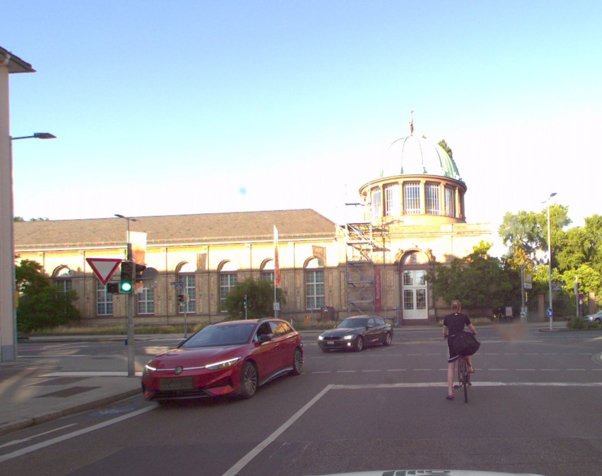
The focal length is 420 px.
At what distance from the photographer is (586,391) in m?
6.48

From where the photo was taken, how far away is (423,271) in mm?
43469

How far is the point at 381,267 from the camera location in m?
44.4

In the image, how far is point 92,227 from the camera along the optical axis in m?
62.5

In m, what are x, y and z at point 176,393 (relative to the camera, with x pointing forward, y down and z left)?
(8.15, 2.81, 2.19)

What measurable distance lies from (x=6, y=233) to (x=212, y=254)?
32151 millimetres

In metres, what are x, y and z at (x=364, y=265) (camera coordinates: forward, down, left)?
(44.93, 2.83, -6.86)

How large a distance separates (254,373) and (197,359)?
1.09 metres

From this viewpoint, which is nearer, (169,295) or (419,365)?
(419,365)

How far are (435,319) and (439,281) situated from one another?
4.80m

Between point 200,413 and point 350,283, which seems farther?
point 350,283

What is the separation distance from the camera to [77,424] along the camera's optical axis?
754 centimetres

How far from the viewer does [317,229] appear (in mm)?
49784

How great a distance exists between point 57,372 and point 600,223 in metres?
76.8

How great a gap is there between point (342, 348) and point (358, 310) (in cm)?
2785

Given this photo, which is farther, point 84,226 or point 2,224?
point 84,226

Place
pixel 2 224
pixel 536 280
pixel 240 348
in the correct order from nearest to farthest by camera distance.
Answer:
pixel 240 348 → pixel 2 224 → pixel 536 280

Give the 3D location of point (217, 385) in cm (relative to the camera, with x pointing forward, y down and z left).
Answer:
(798, 265, 146)

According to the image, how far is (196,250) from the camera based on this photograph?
52.1 m

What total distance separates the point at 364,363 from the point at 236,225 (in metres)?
43.6

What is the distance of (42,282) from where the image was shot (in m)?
54.5

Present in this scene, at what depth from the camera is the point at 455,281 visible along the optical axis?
123 feet

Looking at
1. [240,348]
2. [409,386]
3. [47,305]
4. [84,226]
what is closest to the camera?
[409,386]
